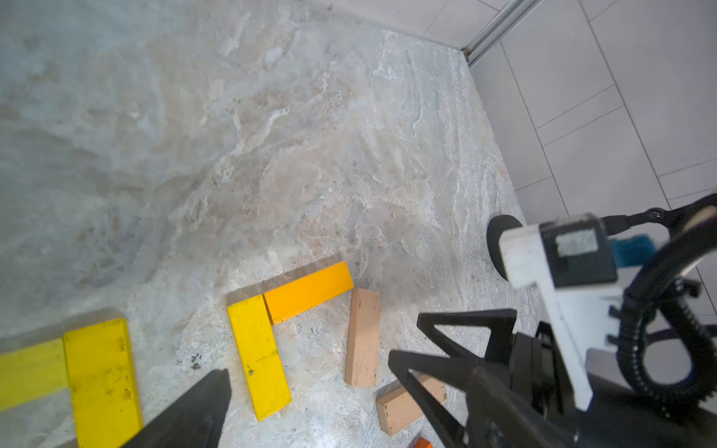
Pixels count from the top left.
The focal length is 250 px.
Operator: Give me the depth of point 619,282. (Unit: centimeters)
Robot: Around 13.0 cm.
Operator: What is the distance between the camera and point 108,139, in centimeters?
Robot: 20.4 cm or so.
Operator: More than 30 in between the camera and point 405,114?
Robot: no
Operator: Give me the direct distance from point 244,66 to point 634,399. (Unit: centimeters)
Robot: About 40.2 cm, straight-line.
